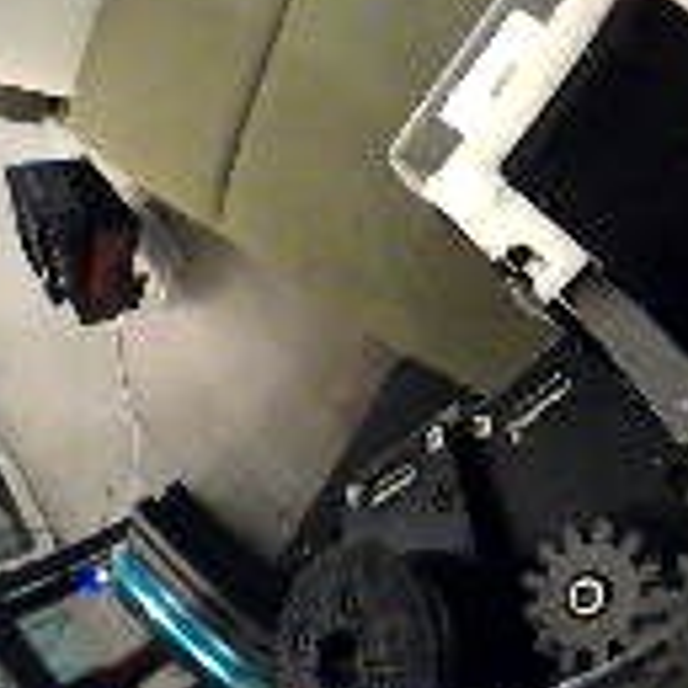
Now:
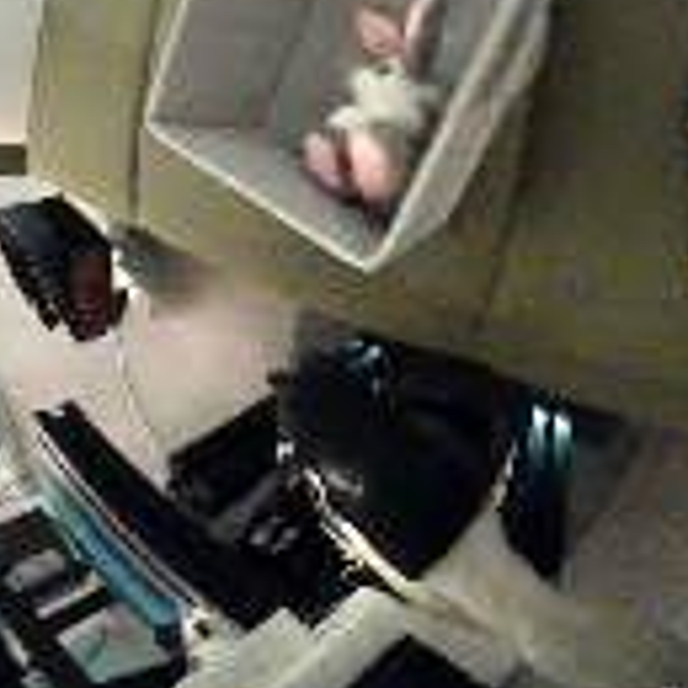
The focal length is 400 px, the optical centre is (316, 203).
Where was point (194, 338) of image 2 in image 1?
[211, 335]
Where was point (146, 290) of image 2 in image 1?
[167, 276]
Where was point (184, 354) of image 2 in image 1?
[195, 350]
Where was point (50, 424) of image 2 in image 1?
[161, 519]
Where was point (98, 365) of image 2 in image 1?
[91, 340]
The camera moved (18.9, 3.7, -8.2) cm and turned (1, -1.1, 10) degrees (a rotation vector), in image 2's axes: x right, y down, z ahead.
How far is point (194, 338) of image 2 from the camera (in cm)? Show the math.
In image 1: (211, 335)
Lens distortion: too large to triangulate
Depth by eye ≈ 132.1 cm
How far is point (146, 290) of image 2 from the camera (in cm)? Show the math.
In image 1: (167, 276)
Lens distortion: too large to triangulate
Depth by eye ≈ 144.0 cm
